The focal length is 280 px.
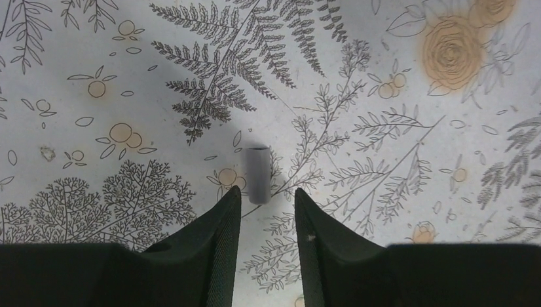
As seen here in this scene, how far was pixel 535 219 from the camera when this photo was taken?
19.6cm

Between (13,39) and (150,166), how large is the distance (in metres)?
0.085

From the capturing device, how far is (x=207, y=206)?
158mm

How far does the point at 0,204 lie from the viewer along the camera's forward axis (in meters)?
0.142

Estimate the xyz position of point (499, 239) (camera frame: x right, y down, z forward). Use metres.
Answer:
(0.161, 0.060, 0.193)

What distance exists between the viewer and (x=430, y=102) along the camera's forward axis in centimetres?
17.1

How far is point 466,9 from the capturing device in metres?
0.167

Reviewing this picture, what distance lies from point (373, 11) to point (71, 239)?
20.8 cm

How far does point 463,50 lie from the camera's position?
170mm

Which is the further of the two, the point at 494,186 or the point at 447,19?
the point at 494,186

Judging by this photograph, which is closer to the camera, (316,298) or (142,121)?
(316,298)

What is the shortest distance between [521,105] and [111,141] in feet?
0.823

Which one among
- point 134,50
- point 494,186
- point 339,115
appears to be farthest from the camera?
point 494,186

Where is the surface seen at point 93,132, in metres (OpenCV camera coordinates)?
(-0.091, -0.011, 0.144)

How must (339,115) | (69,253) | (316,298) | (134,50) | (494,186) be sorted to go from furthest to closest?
(494,186)
(339,115)
(134,50)
(316,298)
(69,253)

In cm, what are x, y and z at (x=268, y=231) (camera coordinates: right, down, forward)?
(-0.1, 4.6, 16.6)

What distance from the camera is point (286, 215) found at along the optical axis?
166 mm

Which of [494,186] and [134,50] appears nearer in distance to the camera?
[134,50]

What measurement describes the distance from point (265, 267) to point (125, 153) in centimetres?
10.3

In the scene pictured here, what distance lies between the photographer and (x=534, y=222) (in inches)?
7.71

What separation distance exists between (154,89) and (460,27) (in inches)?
7.12

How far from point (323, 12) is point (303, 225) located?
4.58 inches

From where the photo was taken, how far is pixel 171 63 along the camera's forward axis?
0.478 ft
